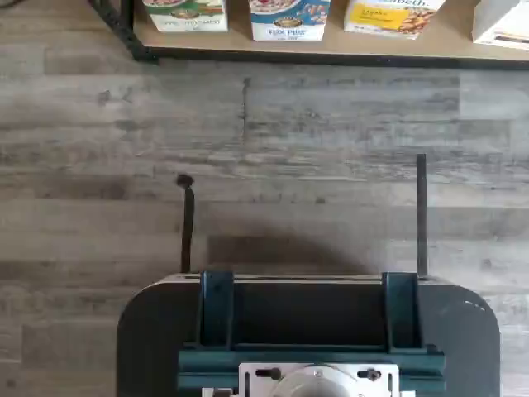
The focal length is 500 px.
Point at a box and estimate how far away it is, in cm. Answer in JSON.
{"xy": [173, 16], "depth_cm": 84.5}
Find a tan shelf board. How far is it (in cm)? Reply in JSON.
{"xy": [445, 39], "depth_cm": 92.0}
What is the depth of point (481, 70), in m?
0.994
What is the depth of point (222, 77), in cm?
100.1
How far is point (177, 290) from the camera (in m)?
0.680
